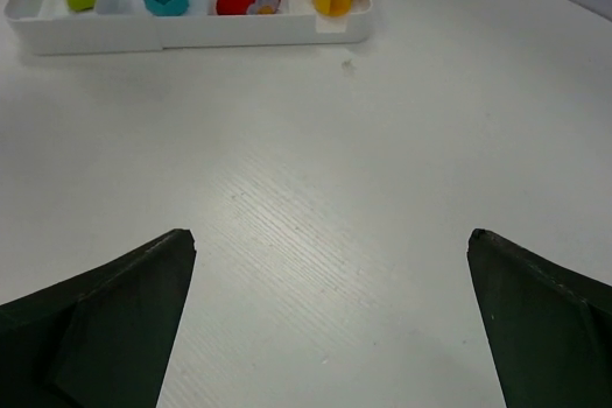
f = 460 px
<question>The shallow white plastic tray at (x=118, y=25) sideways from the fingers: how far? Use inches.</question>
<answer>Left by 7.7 in</answer>
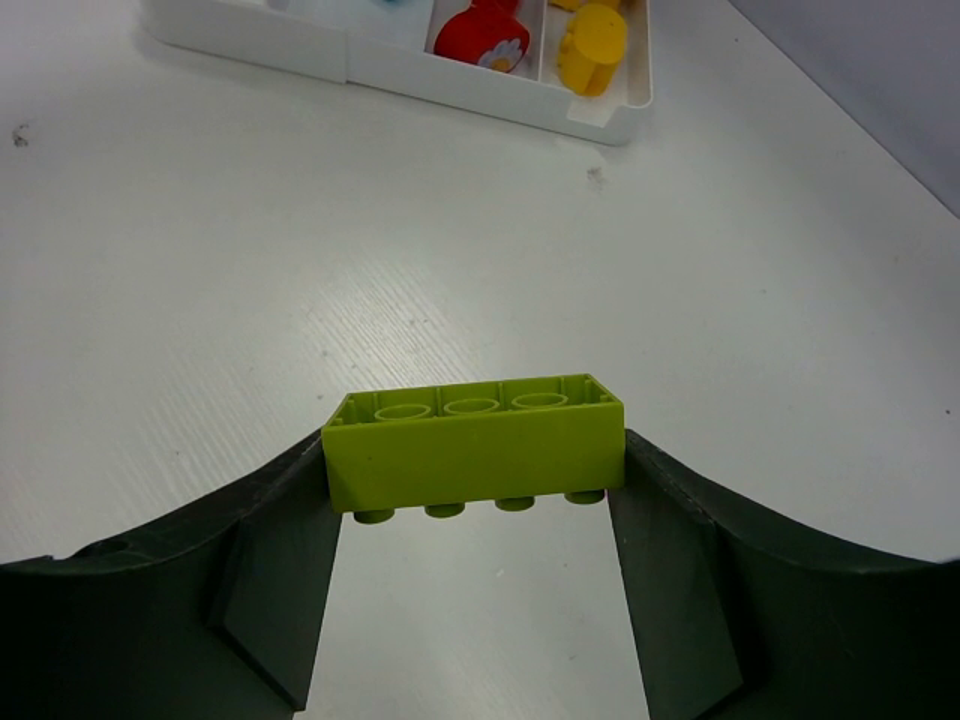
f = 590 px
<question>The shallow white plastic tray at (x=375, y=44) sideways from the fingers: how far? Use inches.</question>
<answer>Left by 2.6 in</answer>
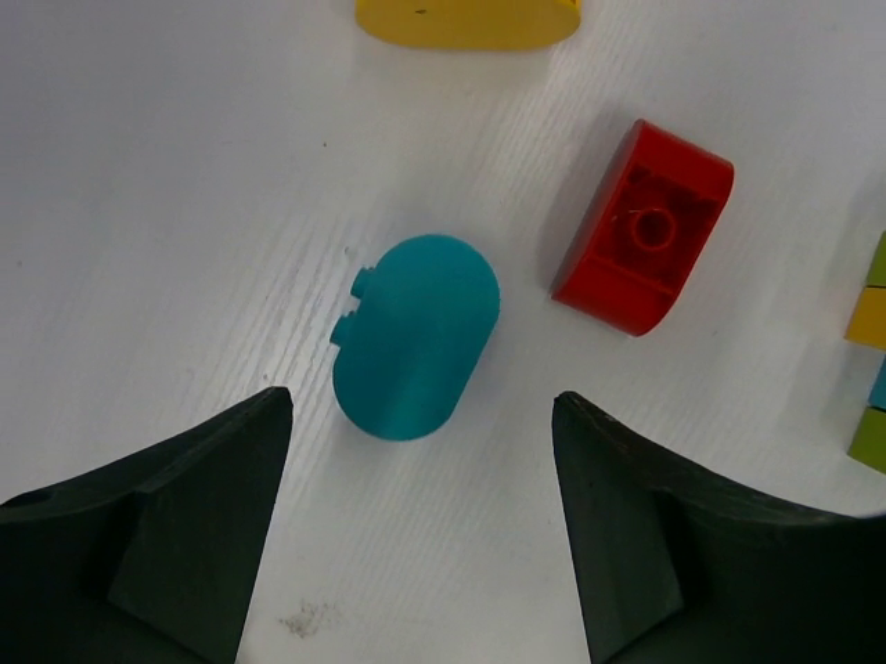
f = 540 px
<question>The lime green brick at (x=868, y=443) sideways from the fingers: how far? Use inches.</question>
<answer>Right by 6.0 in</answer>
